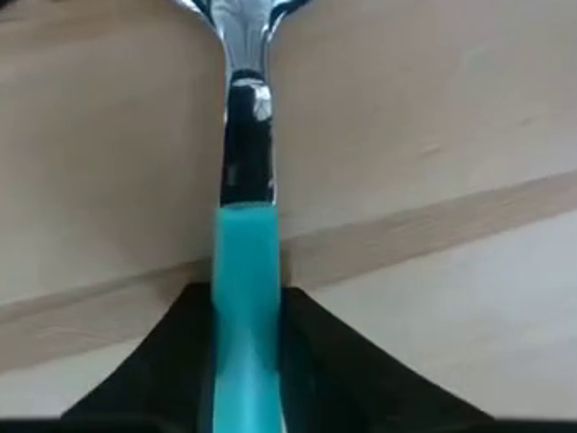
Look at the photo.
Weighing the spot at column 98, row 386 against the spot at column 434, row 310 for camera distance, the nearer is the spot at column 98, row 386.
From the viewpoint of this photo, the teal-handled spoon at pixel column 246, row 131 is 3.3 inches away.
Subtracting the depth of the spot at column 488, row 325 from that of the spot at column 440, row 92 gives -1.3 inches.
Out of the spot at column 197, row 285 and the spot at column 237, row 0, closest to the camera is the spot at column 237, row 0.
